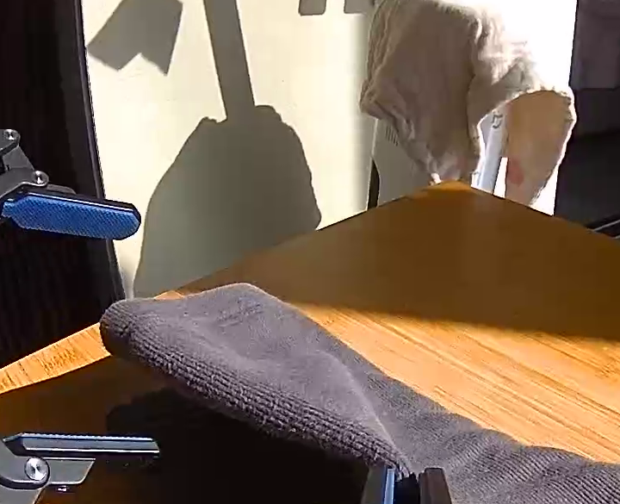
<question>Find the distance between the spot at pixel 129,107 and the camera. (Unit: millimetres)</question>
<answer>Depth: 616 millimetres.</answer>
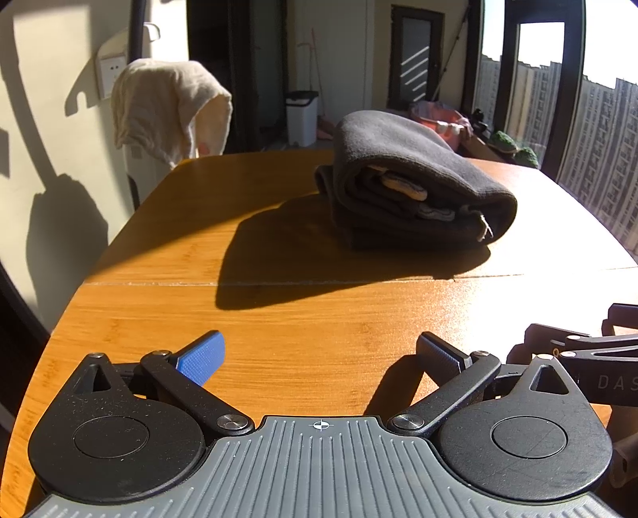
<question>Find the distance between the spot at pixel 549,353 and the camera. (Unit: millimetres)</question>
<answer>Depth: 116 millimetres.</answer>
